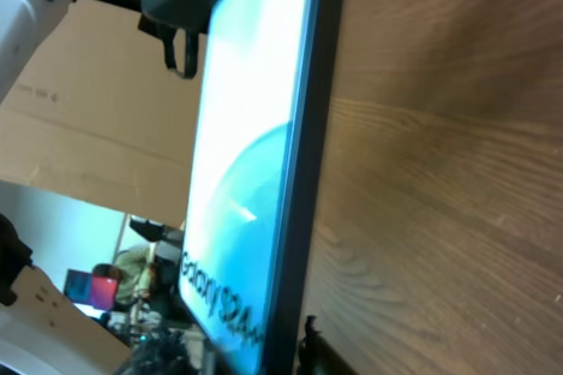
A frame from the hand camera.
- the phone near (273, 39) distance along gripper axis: 2.2 cm
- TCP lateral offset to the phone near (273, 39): 0.6 cm right
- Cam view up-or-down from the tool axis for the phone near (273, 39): Up
